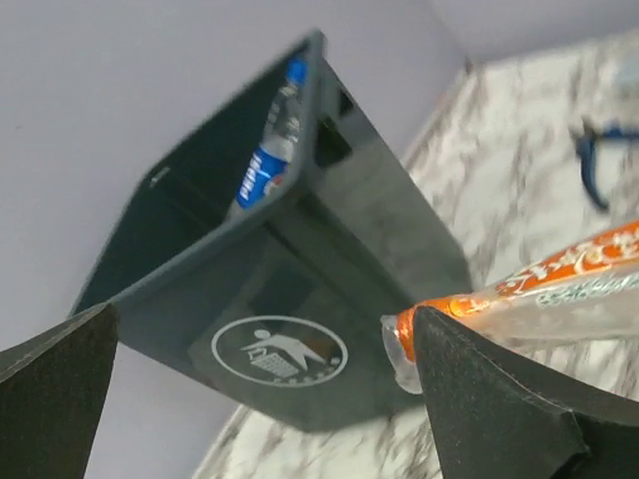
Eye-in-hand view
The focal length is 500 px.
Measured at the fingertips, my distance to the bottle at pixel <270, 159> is forty centimetres.
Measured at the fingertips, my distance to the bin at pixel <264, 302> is twenty-seven centimetres.
